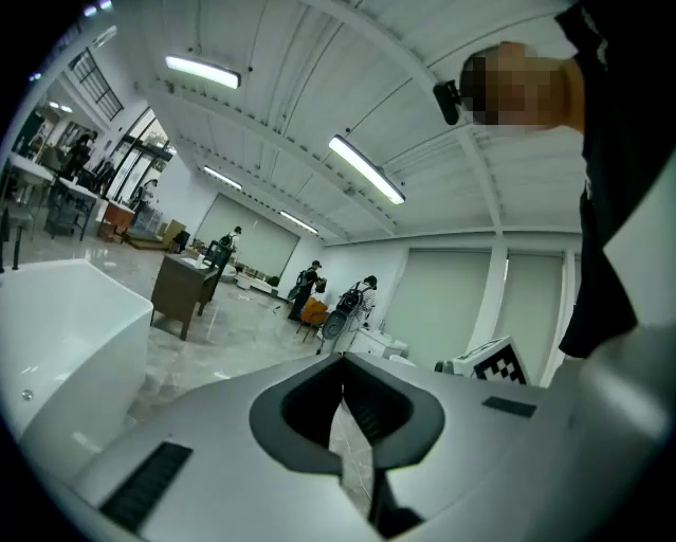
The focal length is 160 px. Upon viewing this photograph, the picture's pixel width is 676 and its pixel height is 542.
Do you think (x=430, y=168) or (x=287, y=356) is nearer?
(x=430, y=168)

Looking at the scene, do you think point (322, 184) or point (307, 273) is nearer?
point (322, 184)

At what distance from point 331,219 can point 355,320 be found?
9.525ft

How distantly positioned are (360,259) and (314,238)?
2003 millimetres

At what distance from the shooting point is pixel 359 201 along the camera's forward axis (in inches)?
107.56

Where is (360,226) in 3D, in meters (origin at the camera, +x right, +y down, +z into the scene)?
(0.566, -1.153, 3.988)

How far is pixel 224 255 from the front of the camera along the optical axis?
2.40 metres

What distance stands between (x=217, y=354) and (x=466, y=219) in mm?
3731

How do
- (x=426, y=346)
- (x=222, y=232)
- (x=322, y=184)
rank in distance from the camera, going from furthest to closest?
(x=222, y=232), (x=322, y=184), (x=426, y=346)

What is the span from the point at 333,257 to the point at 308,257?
0.87m

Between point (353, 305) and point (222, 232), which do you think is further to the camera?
point (222, 232)

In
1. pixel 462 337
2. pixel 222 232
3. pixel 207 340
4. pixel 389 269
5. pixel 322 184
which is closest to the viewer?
pixel 207 340

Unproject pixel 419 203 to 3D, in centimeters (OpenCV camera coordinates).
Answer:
(129.4, -107.8, 228.2)

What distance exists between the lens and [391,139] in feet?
4.85

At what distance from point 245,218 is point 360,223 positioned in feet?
11.86

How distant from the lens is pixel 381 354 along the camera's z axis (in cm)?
198.8

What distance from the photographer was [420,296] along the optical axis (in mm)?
2568

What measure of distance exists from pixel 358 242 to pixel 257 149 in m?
3.41

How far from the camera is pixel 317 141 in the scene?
1915 mm

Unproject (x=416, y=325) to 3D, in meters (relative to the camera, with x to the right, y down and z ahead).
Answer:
(1.286, 0.898, 2.399)

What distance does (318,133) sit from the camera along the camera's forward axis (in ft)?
5.84

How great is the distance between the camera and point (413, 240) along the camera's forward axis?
3085 mm

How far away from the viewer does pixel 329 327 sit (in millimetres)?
2362
